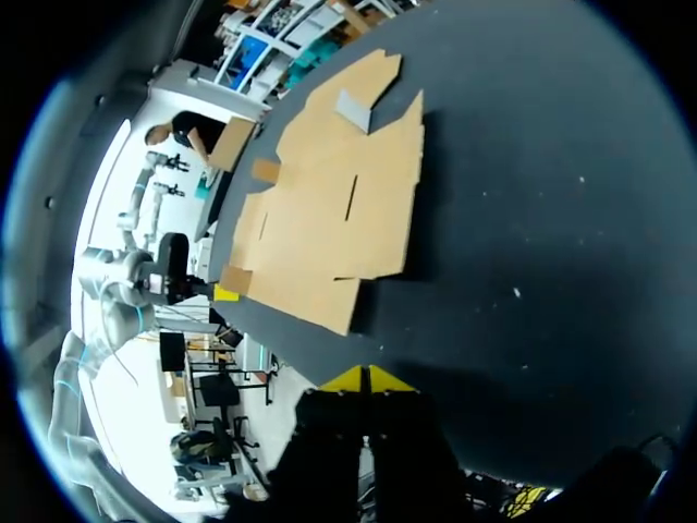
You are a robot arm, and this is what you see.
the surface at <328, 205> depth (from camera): 20.4 cm.
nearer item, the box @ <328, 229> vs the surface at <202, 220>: The box @ <328, 229>.
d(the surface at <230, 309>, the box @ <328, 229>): 31.2 cm.
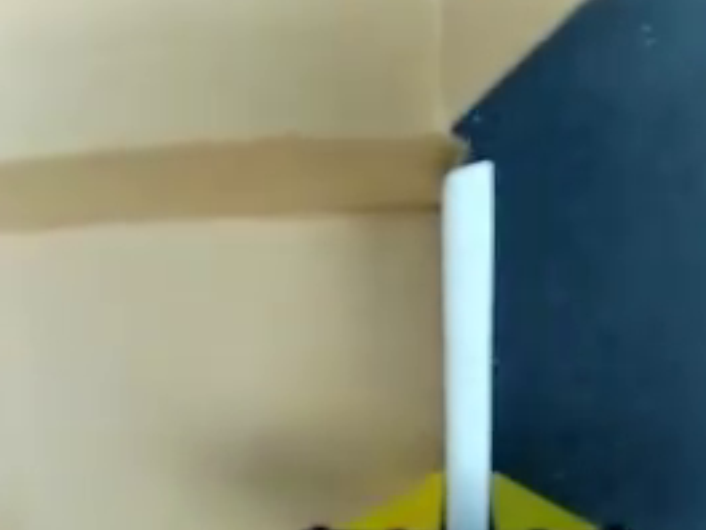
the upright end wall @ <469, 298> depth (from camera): 7.2 cm.
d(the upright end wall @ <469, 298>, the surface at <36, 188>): 10.0 cm.
